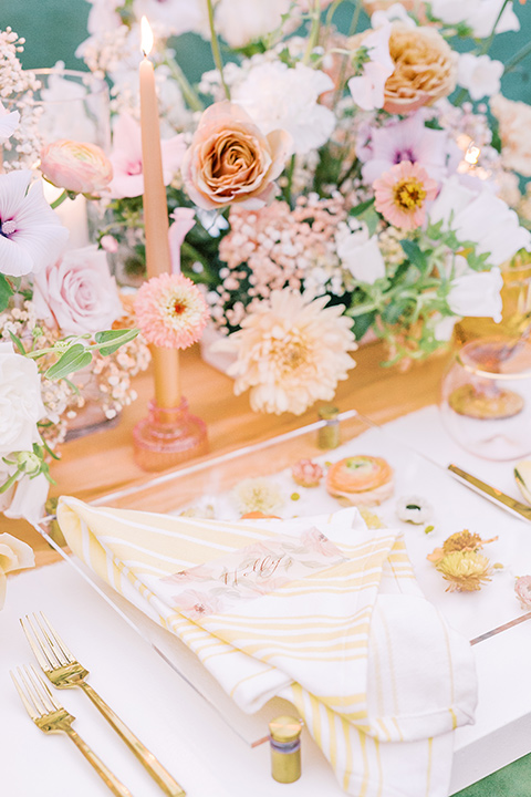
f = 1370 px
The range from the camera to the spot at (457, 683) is 0.883 m.
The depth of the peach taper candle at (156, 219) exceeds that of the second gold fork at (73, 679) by 0.174 m.
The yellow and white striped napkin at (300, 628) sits 0.922 m from the camera.
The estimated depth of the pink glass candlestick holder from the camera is 1.215 m.
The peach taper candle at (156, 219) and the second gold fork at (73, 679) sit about 0.387 m from each other.
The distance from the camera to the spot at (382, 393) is 1.320 m.
